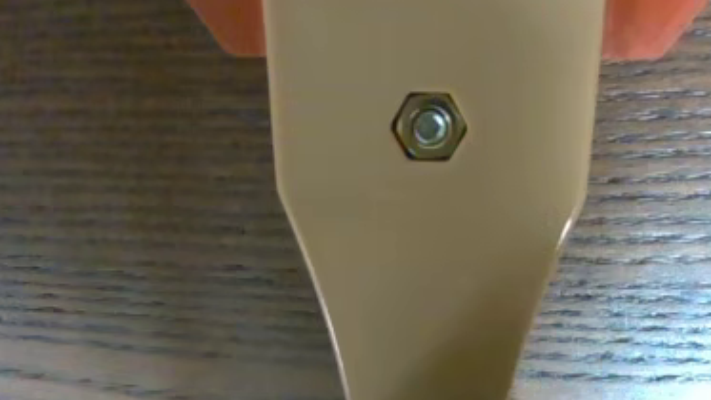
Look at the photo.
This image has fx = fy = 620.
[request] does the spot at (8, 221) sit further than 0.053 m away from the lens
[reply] Yes.
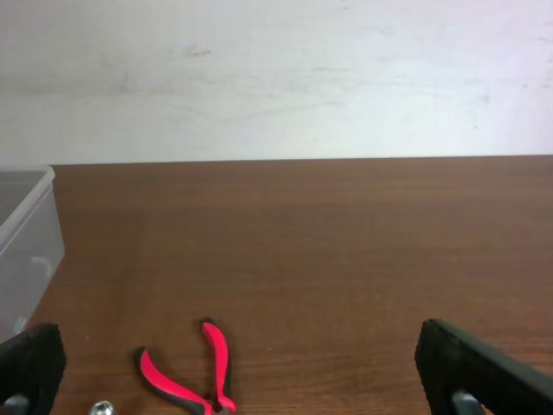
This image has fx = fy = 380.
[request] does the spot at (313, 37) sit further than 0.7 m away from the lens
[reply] No.
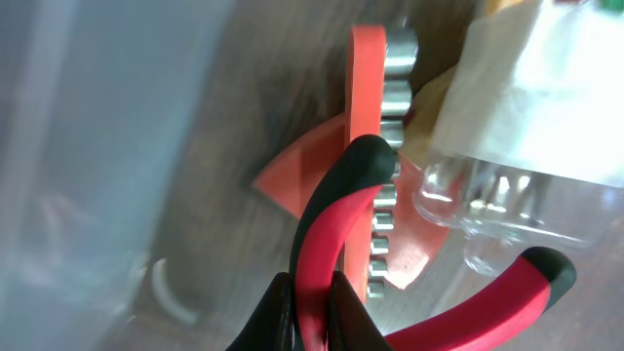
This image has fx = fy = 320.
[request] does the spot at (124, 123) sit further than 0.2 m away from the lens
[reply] No.
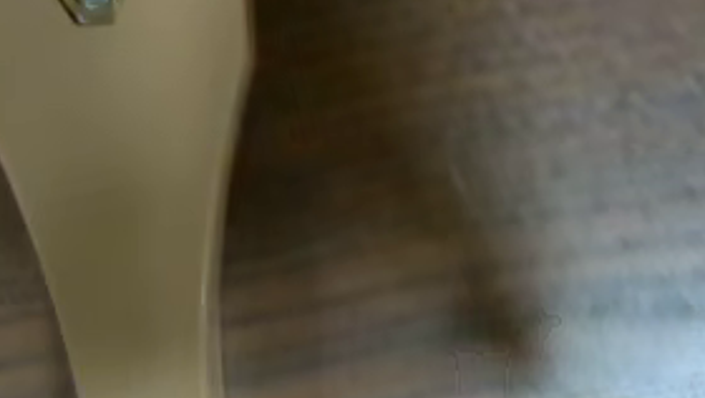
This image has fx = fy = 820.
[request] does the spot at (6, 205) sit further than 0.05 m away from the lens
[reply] Yes.
